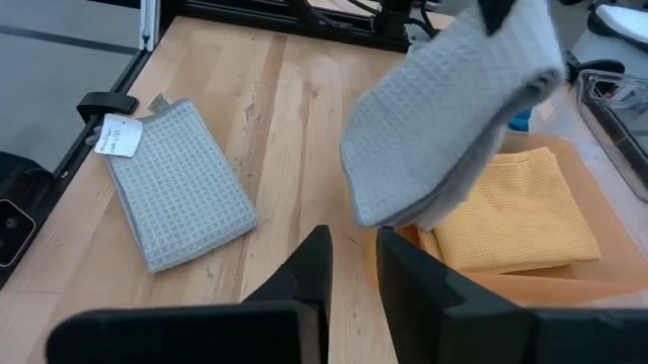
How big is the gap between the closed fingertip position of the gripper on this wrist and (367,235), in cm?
24.0

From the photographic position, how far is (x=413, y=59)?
0.733ft

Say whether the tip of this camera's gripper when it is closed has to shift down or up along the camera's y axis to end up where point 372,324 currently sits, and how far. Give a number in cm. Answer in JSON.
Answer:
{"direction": "down", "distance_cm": 10.8}

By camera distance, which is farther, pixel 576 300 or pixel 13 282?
pixel 576 300

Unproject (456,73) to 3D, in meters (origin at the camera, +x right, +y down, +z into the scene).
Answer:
(0.079, -0.067, 0.202)

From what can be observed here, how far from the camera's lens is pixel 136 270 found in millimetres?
285

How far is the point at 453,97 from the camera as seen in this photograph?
20.2 cm

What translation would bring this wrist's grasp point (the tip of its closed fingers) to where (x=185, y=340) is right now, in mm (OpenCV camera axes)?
(-26, -1, -74)

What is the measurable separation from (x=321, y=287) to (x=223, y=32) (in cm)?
56.2

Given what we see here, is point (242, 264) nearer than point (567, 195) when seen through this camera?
Yes

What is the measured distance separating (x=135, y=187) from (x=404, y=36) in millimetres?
491

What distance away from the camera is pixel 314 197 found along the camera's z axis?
1.192 feet

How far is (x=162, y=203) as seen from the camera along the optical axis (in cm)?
30.6

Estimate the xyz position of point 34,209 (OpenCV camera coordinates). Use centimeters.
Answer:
(-26.4, 2.5, 29.2)

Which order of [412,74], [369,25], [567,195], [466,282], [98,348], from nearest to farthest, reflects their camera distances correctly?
[98,348], [466,282], [412,74], [567,195], [369,25]

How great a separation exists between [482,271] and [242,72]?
402mm

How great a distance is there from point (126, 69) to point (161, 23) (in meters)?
0.11

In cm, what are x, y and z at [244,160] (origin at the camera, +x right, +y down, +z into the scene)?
(-9.7, -2.5, 37.9)

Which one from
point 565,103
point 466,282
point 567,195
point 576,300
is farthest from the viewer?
point 565,103

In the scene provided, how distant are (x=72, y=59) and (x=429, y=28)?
5.761ft

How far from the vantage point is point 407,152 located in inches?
8.86

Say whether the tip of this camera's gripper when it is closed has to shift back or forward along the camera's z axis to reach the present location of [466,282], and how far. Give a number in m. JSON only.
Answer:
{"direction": "back", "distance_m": 0.041}

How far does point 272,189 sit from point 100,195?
169mm

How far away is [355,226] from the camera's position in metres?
0.35

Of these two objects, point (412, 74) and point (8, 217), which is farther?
point (8, 217)

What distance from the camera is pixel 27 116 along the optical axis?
132.1 centimetres

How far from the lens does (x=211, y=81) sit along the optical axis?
0.45m
